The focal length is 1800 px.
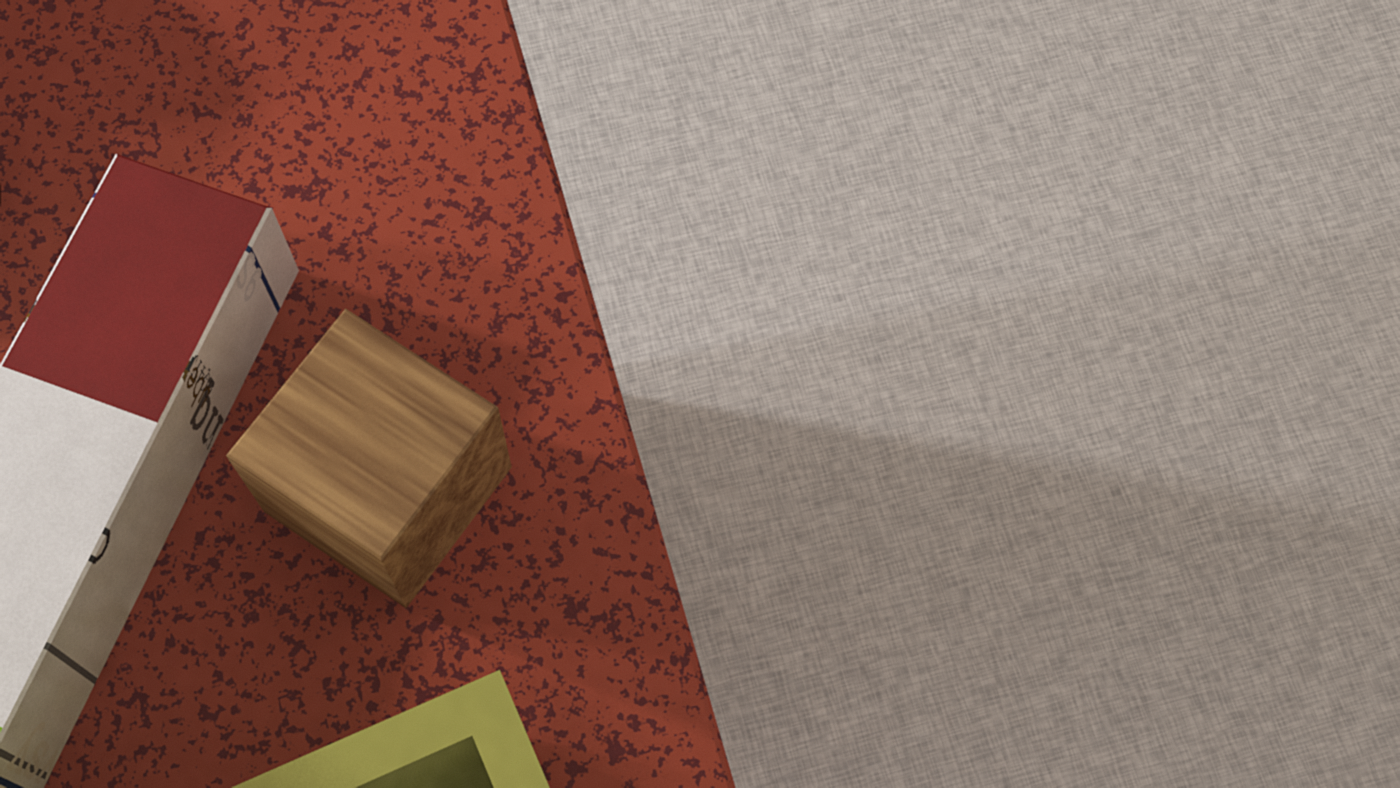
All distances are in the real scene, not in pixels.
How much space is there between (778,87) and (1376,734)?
70.2cm

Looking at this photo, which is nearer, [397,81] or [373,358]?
[373,358]

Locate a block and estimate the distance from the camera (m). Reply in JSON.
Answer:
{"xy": [374, 457], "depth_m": 0.412}

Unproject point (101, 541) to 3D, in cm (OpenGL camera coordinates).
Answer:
(-13.7, -3.4, -41.0)

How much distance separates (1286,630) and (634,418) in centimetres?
52.6

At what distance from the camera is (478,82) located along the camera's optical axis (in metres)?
0.499

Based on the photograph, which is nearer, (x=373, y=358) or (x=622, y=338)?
(x=373, y=358)

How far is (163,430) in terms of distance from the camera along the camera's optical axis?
42.3 centimetres

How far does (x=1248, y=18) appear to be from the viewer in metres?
1.565

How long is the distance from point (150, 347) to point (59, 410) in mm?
25

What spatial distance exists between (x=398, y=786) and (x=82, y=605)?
94mm

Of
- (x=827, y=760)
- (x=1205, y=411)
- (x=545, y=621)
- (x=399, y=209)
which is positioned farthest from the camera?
(x=1205, y=411)

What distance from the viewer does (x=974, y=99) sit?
1.529 metres

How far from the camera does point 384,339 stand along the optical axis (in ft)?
1.385

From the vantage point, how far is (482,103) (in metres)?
0.496

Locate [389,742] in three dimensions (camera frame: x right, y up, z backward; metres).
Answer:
(-0.062, -0.069, -0.358)

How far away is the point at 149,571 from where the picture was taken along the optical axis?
0.445 m

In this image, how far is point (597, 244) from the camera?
4.826 ft
